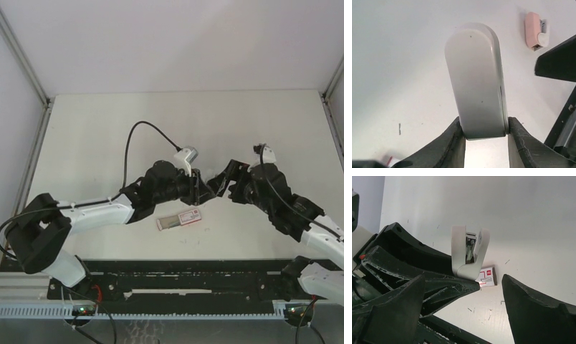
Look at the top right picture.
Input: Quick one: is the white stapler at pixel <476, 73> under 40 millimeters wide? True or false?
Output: True
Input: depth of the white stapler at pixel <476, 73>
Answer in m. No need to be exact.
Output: 0.10 meters
